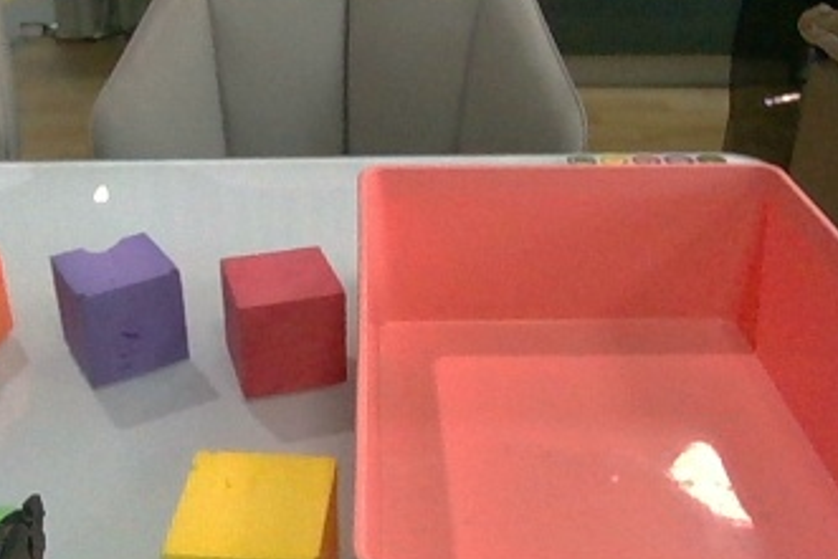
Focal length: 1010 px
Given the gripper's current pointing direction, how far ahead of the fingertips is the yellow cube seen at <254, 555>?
201 millimetres

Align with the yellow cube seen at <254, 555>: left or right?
left

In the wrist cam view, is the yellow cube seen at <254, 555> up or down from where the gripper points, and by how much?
down 201 millimetres

